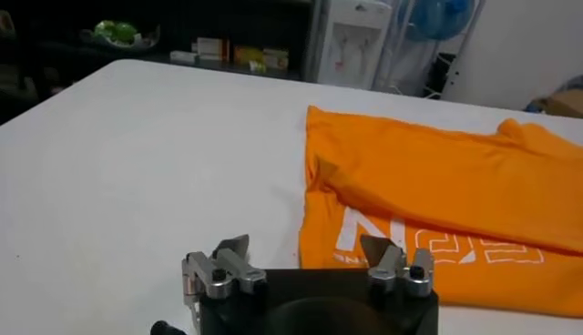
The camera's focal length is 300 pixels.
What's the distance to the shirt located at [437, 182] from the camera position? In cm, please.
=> It's 35.1 centimeters away.
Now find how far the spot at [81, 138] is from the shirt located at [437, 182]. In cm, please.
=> approx 40.9 centimeters
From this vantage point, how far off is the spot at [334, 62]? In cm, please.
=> Looks like 151.0 centimeters.
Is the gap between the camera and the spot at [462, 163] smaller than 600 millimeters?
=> yep
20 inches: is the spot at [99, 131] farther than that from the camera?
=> nope
